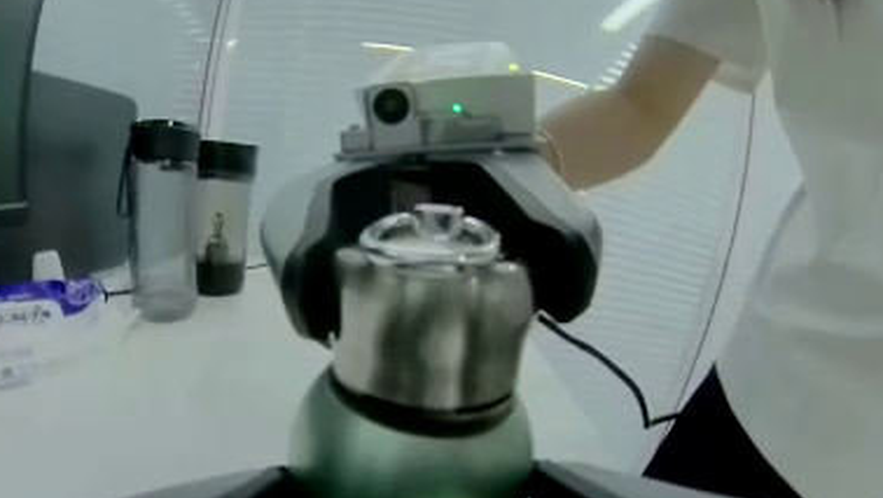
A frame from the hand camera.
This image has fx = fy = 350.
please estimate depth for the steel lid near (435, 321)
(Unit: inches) Somewhere near 2.9 in.
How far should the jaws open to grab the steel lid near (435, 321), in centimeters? I'd put it at 4.6 cm.
